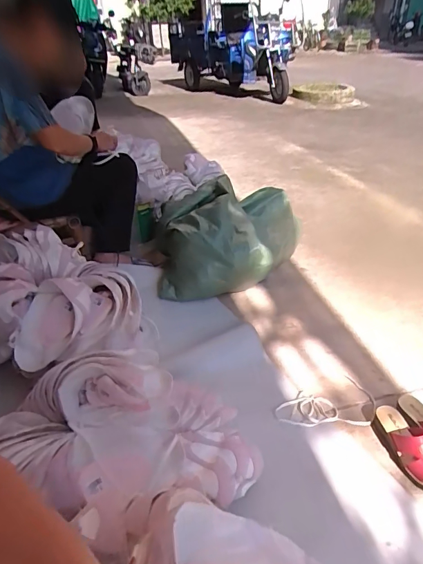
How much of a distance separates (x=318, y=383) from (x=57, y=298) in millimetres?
712

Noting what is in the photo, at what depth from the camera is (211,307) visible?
4.526 ft

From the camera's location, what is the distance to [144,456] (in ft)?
2.30

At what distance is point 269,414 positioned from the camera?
98.9 centimetres

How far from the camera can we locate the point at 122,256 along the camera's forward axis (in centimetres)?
151.3

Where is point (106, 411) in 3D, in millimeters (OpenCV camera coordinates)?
(-201, 250, 779)

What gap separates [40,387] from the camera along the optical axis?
32.18 inches

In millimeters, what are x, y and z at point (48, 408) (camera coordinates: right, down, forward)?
(-313, 243, 783)

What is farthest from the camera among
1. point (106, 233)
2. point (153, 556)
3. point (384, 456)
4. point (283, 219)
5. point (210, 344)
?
point (283, 219)

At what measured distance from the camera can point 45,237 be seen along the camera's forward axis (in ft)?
3.81

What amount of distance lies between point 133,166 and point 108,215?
0.669 feet

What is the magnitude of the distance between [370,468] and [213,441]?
0.37 m

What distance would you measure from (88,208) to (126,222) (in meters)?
0.14

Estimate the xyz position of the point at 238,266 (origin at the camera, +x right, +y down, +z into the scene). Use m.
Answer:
(0.091, -0.051, 1.312)

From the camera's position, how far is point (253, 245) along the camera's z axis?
4.210 ft

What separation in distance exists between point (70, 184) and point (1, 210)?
23.2 cm

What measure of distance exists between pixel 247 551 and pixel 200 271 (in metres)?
0.95

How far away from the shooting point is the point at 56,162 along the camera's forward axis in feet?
4.30

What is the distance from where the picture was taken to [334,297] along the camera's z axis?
143.3 centimetres

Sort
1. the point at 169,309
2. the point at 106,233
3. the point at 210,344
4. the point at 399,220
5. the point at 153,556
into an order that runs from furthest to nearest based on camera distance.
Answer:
the point at 399,220, the point at 106,233, the point at 169,309, the point at 210,344, the point at 153,556

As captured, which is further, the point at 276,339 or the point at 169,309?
the point at 169,309

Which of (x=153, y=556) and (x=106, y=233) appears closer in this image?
(x=153, y=556)

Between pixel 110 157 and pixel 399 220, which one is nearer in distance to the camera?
pixel 110 157
